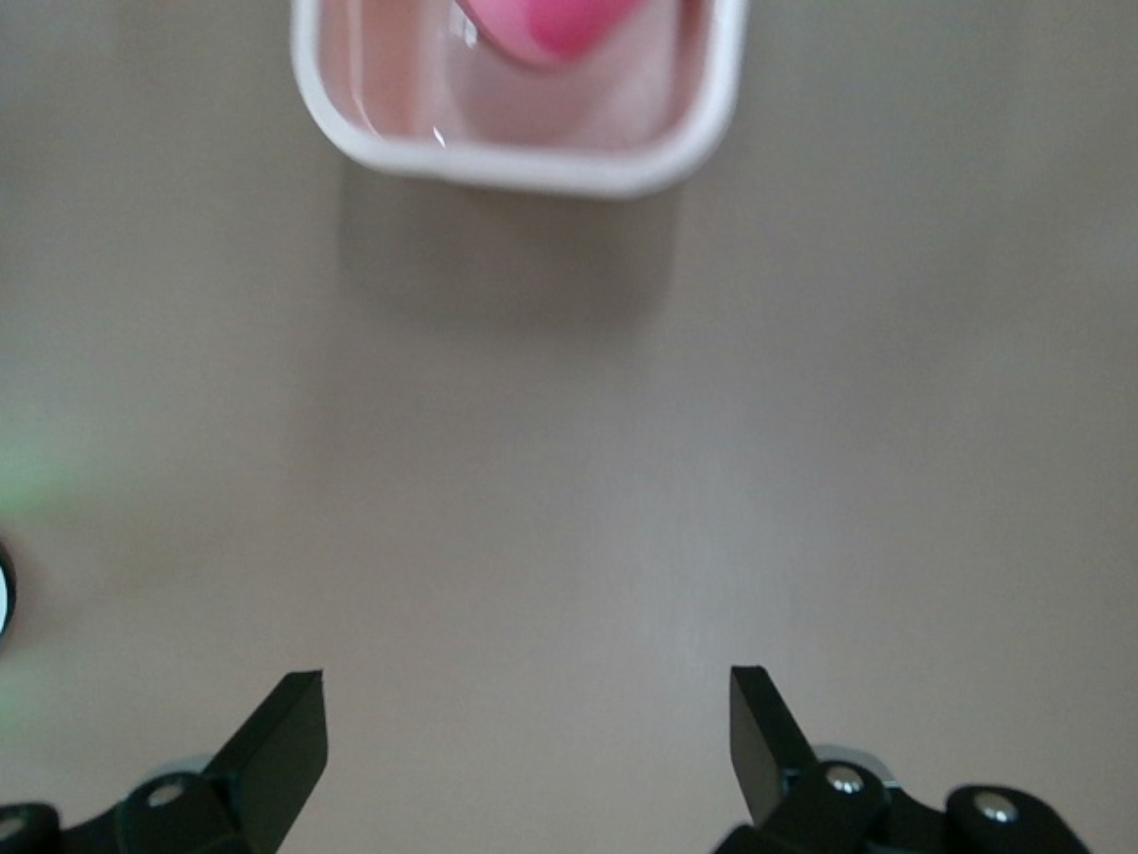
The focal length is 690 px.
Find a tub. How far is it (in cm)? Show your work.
Pixel: (518, 169)
Edges: (303, 99), (735, 99)
Size in the image = 735 - 303 = 432 px
Actual size ≈ 23.1 cm
Distance from the camera = focal length * actual size / size in the image = 690 * 23.1 / 432 = 36.9 cm
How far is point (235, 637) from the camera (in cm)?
56.3
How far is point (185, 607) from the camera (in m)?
0.565
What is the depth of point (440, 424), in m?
0.529
